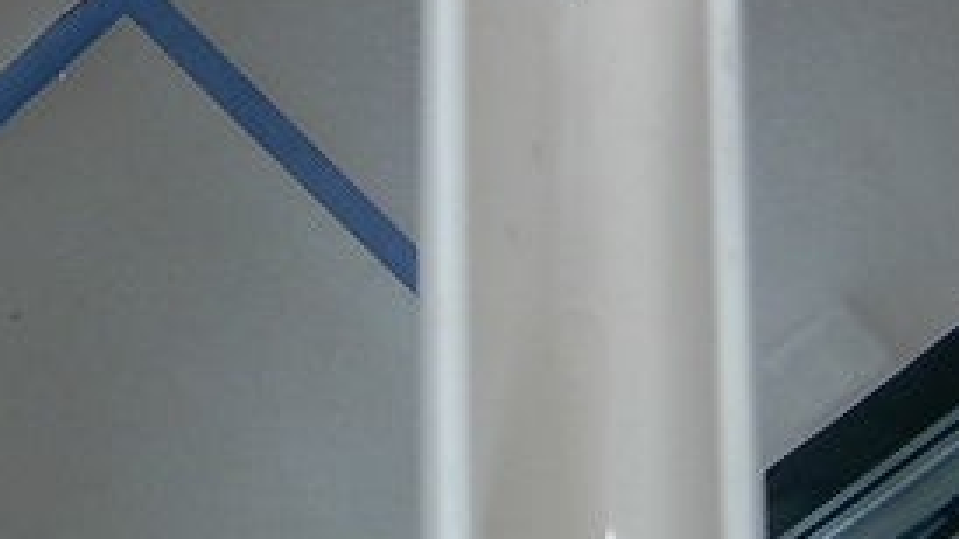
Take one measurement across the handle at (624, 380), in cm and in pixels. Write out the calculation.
Physical size ~ 3.0 cm
Edge pixels: (427, 384), (746, 379)
Size in pixels = sqrt((746 - 427)**2 + (384 - 379)**2) = 319 px
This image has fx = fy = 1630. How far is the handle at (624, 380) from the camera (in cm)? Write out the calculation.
Depth = focal length * physical size / size in pixels = 1630 * 3.0 / 319 = 15.3 cm
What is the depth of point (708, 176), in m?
0.159
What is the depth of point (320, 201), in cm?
43.2
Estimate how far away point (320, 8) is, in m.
0.411
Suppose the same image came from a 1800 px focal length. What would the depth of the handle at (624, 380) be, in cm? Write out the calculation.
Depth = focal length * physical size / size in pixels = 1800 * 3.0 / 319 = 16.9 cm
